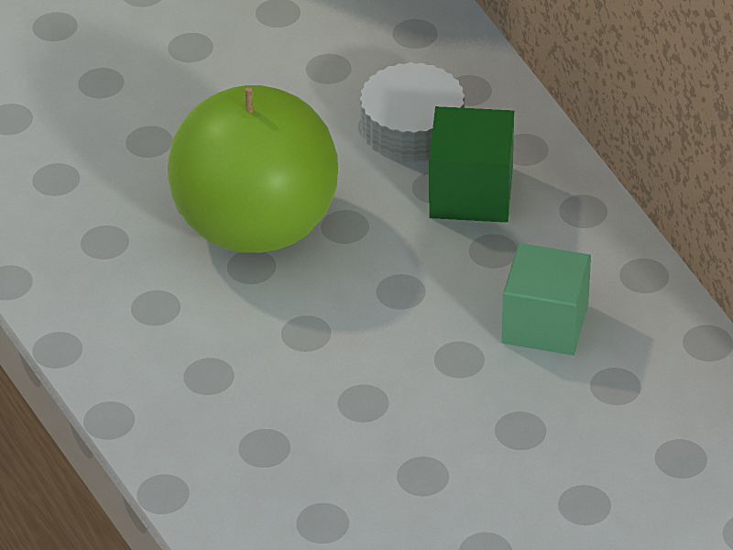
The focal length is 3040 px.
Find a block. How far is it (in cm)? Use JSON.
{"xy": [545, 299], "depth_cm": 105.3}
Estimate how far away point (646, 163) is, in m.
1.104
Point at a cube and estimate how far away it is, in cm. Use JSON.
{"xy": [471, 164], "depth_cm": 109.8}
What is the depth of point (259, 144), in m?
1.069
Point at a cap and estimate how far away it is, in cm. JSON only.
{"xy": [406, 108], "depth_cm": 113.9}
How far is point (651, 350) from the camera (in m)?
1.070
